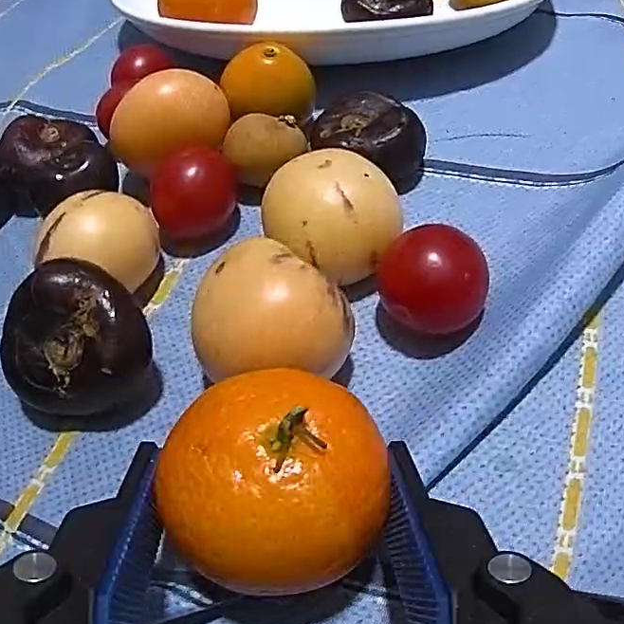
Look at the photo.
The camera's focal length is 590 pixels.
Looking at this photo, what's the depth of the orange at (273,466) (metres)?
Around 0.10 m.
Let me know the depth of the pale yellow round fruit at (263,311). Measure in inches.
It's 5 in away.
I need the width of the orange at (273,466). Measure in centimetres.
4 cm or so.
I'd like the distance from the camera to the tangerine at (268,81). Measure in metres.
About 0.20 m from the camera.
